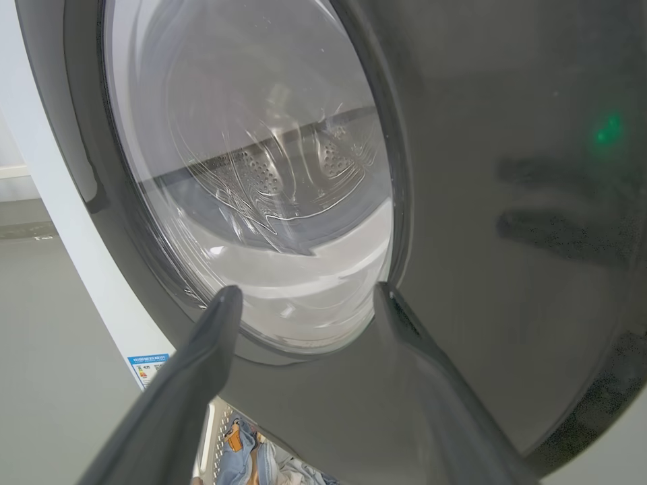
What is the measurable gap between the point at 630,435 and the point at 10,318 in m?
1.293

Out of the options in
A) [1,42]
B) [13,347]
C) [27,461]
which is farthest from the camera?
[13,347]

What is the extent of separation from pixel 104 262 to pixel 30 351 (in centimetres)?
49.6

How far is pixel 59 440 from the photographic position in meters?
0.535

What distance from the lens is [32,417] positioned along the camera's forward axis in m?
0.570

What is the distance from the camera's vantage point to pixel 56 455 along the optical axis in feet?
1.683

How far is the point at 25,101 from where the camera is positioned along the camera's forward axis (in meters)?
0.320

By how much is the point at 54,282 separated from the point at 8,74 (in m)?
0.815

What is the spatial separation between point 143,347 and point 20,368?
0.395 m

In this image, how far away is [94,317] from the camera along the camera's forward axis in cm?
78.5

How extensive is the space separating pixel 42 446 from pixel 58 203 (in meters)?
0.433

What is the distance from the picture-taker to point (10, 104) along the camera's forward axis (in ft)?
1.042

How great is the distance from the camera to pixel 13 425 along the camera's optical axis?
55.7 centimetres

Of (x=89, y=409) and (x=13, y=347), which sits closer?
(x=89, y=409)

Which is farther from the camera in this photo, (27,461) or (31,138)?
(27,461)

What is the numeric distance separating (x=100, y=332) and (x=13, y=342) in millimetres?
200

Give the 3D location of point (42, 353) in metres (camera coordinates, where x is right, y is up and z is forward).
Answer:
(-0.604, -0.240, 0.695)

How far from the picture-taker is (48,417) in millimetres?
571

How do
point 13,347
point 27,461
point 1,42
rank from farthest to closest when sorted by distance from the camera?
1. point 13,347
2. point 27,461
3. point 1,42

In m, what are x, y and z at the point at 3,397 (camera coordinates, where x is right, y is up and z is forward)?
(-0.609, -0.297, 0.605)

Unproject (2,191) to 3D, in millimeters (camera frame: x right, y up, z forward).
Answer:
(-1169, 185, 1156)

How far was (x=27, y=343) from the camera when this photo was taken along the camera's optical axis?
0.725m
